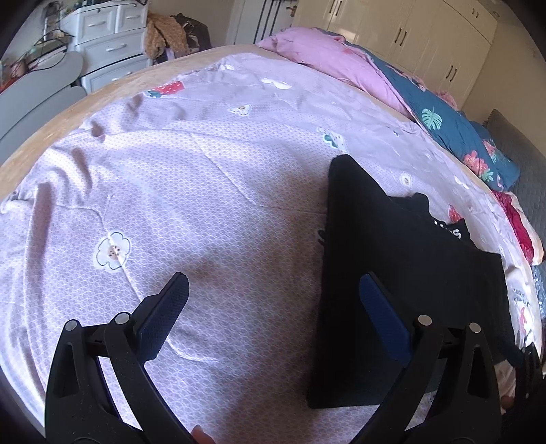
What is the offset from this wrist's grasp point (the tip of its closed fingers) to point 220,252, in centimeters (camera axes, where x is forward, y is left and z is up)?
(1.6, 3.7, 1.0)

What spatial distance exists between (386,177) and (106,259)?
1.150ft

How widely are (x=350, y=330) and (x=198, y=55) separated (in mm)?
812

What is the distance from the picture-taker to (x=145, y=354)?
56mm

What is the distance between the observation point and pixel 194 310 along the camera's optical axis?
116 mm

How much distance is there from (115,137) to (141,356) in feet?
0.773

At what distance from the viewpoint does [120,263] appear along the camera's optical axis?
0.390ft

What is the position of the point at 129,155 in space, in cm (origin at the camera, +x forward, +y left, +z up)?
(17.6, 15.0, 6.5)

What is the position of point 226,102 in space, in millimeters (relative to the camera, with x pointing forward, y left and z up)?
(283, 71, 176)

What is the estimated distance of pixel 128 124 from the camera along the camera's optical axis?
200mm

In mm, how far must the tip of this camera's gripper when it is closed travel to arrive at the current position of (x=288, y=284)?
23

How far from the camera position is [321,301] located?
13.3cm

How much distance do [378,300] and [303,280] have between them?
7.2 centimetres

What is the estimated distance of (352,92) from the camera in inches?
18.79

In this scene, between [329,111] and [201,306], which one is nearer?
[201,306]

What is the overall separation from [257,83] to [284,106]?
11.4 cm

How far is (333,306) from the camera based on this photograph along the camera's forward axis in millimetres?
126

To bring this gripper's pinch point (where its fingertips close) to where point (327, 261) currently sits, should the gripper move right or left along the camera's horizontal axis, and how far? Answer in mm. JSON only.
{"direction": "right", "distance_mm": 40}

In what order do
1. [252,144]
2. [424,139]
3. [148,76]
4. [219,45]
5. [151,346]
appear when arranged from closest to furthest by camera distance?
[151,346] < [252,144] < [148,76] < [424,139] < [219,45]

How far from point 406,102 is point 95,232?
114.1 centimetres

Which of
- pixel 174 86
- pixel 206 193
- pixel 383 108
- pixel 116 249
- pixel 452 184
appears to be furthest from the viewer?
pixel 383 108

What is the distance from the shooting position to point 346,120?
366 mm

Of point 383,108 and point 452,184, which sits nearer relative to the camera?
point 452,184

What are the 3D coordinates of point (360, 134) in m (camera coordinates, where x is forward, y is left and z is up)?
(0.349, -0.165, 0.156)

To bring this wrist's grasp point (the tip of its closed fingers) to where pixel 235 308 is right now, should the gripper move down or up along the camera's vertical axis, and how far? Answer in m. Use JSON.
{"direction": "down", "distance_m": 0.023}

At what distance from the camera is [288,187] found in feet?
0.676

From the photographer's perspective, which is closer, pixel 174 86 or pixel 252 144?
pixel 252 144
